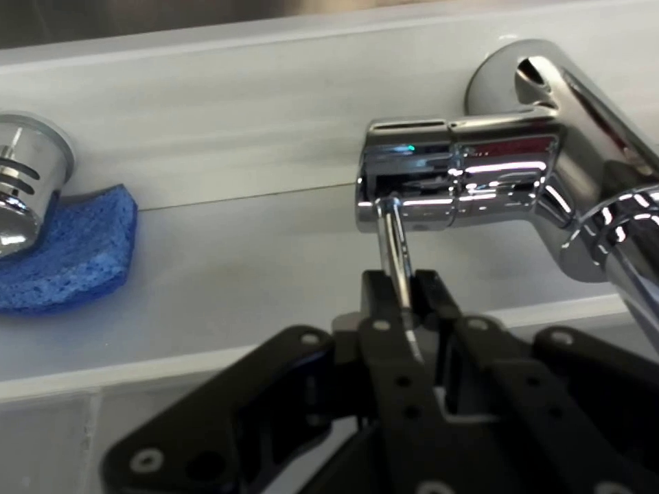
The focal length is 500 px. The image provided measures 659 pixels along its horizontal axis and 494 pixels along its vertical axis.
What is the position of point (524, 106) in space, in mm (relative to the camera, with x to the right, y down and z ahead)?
(86, -62, 227)

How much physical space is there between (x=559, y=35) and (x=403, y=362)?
216mm

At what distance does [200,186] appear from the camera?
0.911ft

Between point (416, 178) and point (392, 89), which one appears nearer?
point (416, 178)

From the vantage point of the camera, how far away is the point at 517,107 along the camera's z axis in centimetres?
23.7

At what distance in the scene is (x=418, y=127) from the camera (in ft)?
0.690

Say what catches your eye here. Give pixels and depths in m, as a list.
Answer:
- thin lever (392,236): 0.191 m
- short side cylinder (447,175): 0.204 m
- blue sponge (91,240): 0.234 m

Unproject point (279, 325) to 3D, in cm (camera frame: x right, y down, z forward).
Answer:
(-2.3, 3.6, 23.0)

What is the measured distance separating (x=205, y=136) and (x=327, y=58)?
0.239 ft

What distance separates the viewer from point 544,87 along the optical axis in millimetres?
229

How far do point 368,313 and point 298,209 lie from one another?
0.483ft

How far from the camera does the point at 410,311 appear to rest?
0.521 feet

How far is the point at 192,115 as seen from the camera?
0.247 m

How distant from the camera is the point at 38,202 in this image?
0.696 feet

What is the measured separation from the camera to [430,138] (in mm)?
206

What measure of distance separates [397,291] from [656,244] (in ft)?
0.302

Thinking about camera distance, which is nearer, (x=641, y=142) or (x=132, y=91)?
(x=641, y=142)
